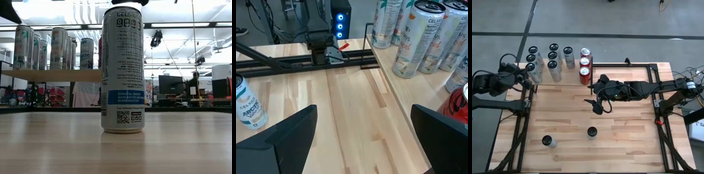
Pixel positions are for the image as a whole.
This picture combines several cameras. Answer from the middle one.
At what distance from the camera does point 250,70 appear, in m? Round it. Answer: 0.54 m
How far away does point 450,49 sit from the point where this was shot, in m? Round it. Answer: 0.35 m
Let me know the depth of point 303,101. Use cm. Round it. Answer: 48 cm
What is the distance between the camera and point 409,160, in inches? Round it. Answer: 15 in
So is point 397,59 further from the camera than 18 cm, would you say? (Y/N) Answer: Y
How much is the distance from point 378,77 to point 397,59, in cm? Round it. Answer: 23 cm
